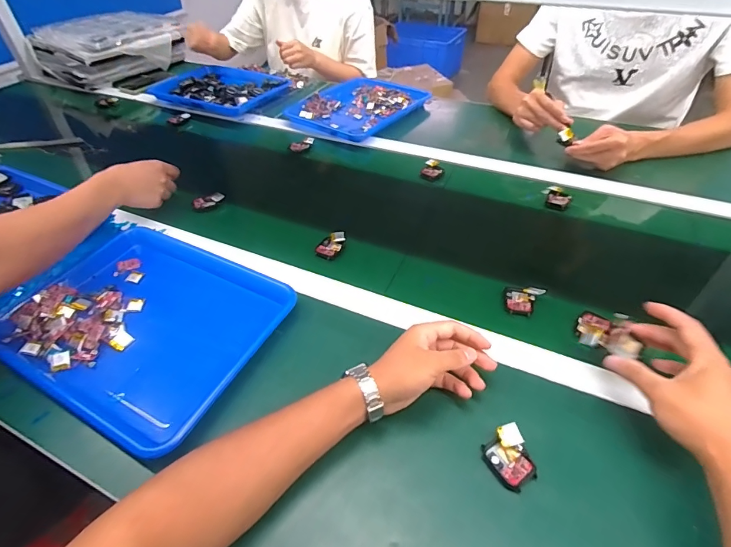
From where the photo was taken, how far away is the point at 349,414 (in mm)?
394

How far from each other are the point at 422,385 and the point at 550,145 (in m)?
0.83

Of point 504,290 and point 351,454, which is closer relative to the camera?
point 351,454

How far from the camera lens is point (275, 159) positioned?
3.717ft

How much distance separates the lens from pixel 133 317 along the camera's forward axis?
21.06 inches

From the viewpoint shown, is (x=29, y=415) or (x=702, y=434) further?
(x=29, y=415)

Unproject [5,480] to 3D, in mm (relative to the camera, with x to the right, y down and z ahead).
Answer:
(-486, 278, 559)

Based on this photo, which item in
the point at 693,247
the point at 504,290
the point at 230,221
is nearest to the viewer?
the point at 504,290

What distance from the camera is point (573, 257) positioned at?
45.17 inches

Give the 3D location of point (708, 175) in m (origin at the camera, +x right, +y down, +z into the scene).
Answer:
(0.710, -0.206, 0.849)

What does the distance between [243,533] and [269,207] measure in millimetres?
960

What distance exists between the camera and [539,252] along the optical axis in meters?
1.20

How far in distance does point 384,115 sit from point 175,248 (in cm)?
58.4

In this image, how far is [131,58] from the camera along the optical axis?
111.3cm

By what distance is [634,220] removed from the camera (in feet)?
3.63

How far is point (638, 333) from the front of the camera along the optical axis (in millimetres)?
438

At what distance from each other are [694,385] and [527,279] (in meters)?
0.90

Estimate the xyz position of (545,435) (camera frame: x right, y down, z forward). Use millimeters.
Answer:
(184, 165, 432)

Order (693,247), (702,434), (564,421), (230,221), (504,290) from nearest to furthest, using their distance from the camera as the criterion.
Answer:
(702,434) < (564,421) < (504,290) < (230,221) < (693,247)

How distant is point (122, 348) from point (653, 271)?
1.13 m

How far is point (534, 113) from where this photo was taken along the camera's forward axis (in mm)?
772

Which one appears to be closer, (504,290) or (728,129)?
(504,290)

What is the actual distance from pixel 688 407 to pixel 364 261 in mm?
406
